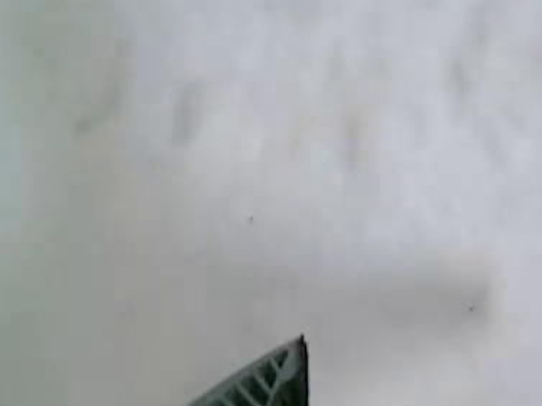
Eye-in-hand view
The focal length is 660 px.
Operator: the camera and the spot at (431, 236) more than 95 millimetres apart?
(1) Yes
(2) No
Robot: 1
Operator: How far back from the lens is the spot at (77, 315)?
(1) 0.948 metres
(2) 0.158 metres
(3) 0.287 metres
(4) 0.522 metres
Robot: 2
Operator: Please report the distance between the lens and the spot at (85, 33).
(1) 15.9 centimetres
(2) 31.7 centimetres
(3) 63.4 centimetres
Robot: 1
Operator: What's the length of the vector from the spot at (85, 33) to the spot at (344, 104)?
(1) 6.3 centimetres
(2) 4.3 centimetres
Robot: 1
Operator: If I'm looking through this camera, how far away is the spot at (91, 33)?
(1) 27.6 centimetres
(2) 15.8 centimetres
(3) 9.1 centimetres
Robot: 2
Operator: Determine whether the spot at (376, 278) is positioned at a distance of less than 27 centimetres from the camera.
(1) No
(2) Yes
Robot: 2
